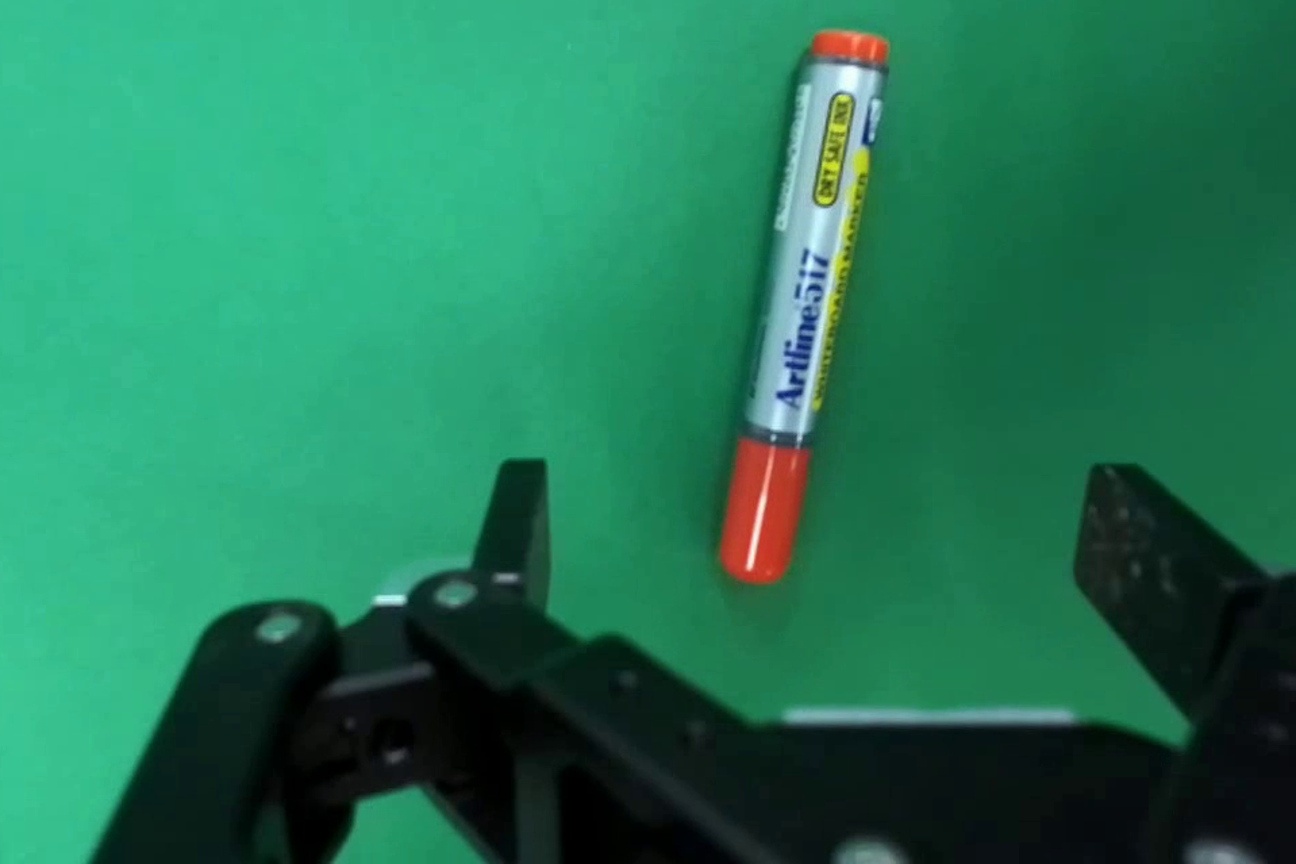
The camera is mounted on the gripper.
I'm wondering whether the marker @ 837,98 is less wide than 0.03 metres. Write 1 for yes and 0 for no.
1
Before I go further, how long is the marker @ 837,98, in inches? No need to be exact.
5 inches
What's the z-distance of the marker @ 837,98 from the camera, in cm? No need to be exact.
21 centimetres
